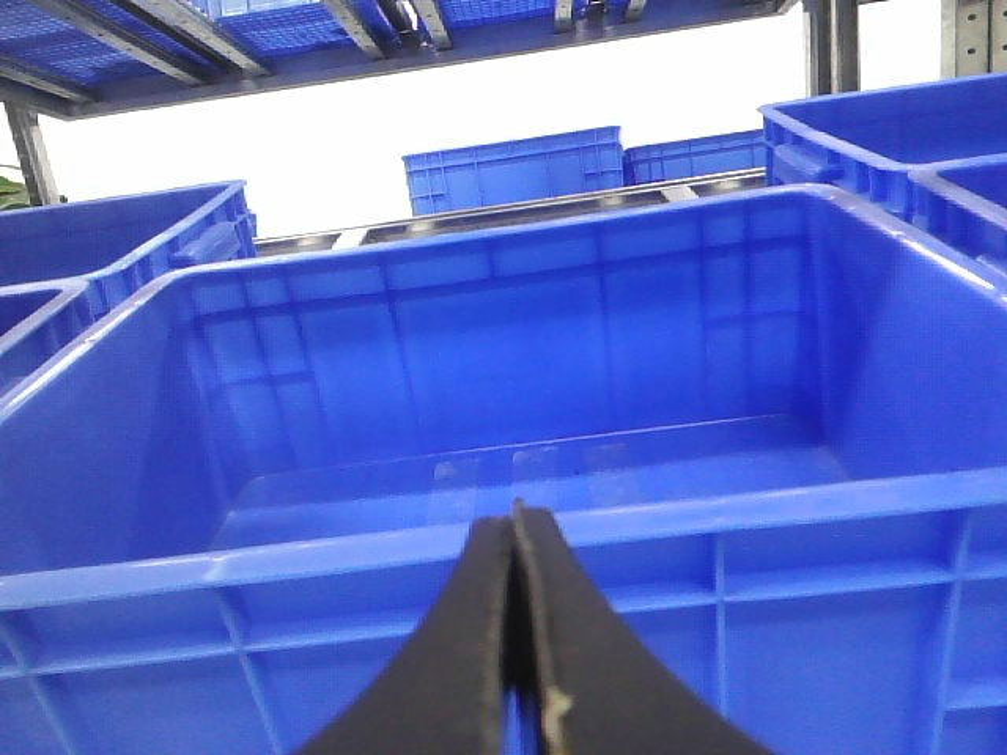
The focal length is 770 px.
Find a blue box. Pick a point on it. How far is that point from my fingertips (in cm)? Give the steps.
Where the fingertips would meet: at (518, 572), depth ~ 11.7 cm
Blue box: at (578, 161), depth ~ 154.0 cm
Ahead = object depth - fingertip depth = 154.0 - 11.7 = 142.3 cm
Right of the fingertips ~ 15.5 cm
Down from the fingertips ~ -42.6 cm
Straight-line distance = sqrt(ahead**2 + right**2 + down**2) = sqrt(142.3**2 + 15.5**2 + (-42.6)**2) = 149.3 cm
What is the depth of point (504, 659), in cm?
8.1
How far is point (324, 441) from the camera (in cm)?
55.6
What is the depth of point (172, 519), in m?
0.455
